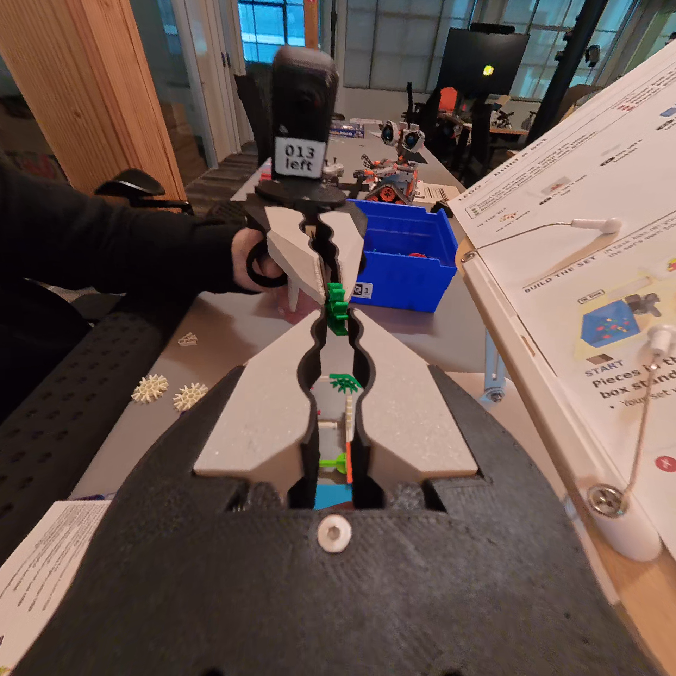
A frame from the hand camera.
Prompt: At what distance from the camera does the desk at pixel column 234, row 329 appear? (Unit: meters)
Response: 0.424

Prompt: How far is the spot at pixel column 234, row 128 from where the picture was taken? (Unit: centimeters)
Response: 444.9

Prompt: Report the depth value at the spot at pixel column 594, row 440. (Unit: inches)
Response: 4.8

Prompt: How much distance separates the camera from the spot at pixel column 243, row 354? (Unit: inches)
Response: 15.3

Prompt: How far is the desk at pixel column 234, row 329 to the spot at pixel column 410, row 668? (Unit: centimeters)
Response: 42.5

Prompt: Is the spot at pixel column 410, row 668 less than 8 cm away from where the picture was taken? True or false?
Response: true

